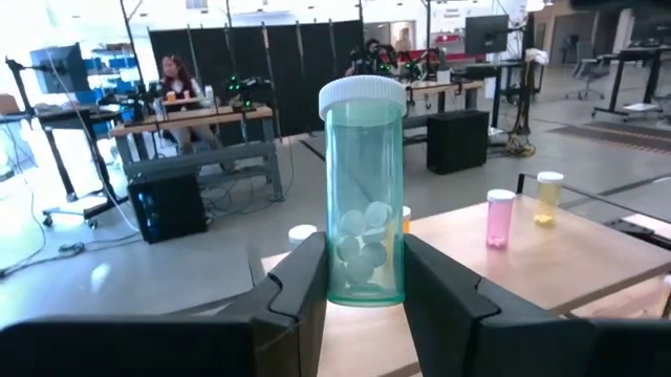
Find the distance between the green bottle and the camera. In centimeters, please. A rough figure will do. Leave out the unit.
10
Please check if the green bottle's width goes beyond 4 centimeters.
no
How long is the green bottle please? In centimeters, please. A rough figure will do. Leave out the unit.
7
